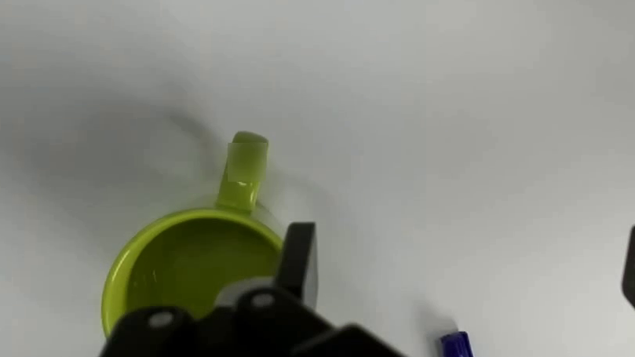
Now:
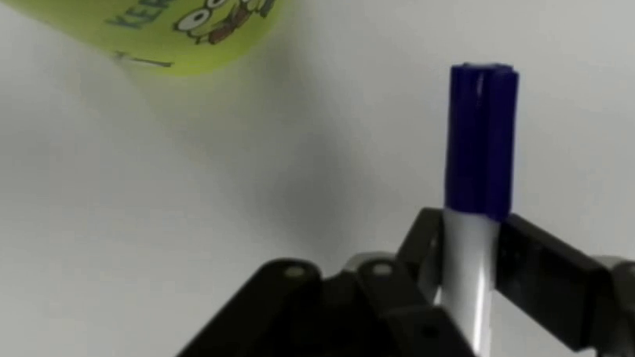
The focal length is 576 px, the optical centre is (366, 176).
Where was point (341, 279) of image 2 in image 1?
on the gripper
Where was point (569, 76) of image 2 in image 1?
[460, 301]
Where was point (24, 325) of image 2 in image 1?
out of view
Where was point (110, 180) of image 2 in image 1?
out of view
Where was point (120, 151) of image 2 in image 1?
out of view
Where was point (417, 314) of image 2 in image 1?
on the gripper
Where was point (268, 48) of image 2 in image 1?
hidden
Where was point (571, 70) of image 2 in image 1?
[460, 298]
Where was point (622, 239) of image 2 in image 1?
out of view
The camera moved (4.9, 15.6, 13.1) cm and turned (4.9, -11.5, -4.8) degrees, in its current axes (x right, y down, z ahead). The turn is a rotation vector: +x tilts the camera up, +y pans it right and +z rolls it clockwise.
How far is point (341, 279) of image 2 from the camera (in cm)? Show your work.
In image 1: it moves with the camera, so can't triangulate
Depth by eye ≈ 12.0 cm
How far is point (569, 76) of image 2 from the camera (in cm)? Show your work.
In image 1: (460, 301)
Lens distortion: small
Corrected for the turn = (460, 301) rotated by (-4.9, 11.5, 4.8) degrees = (574, 375)
Shift in y = 375 − 76 = 299 px
Pixels from centre = 375 − 176 = 199 px
Depth = (focal length × move down − pixels from centre × move ahead) ÷ shift = (576 × 15.6 − 199 × 13.1) ÷ 299 = (8985.6 − 2606.9) ÷ 299 = 6378.7 ÷ 299 = 21.3 cm
